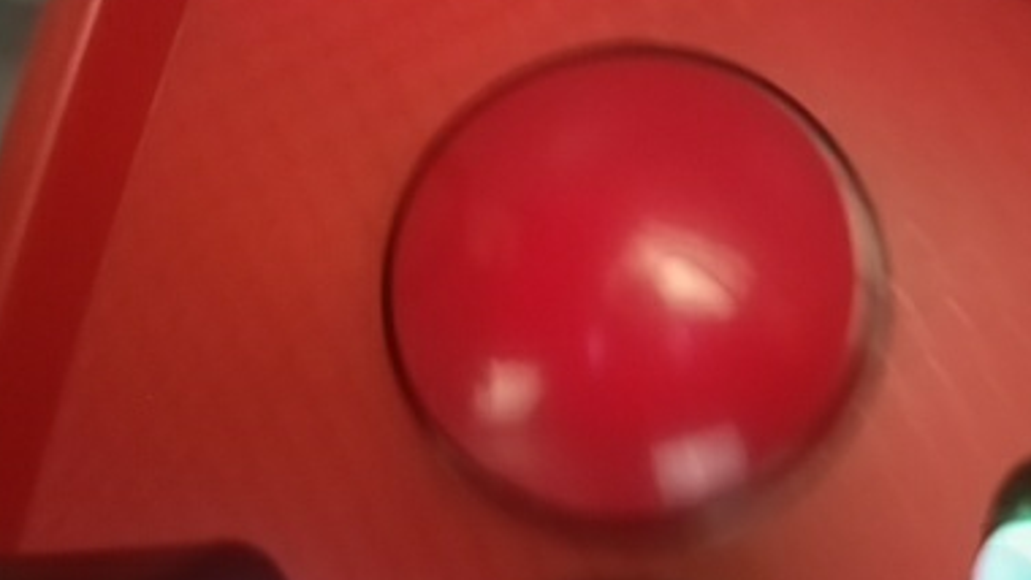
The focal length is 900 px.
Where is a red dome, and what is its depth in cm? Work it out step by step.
Location: (633, 285)
Edges: (389, 315), (864, 260)
Size in the image = sqrt((864 - 389)^2 + (315 - 260)^2) = 478 px
True size: about 7.7 cm
Distance from the camera = focal length * true size / size in the image = 900 * 7.7 / 478 = 14.5 cm
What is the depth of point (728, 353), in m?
0.138
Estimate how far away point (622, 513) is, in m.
0.142
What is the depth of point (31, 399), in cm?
16.6
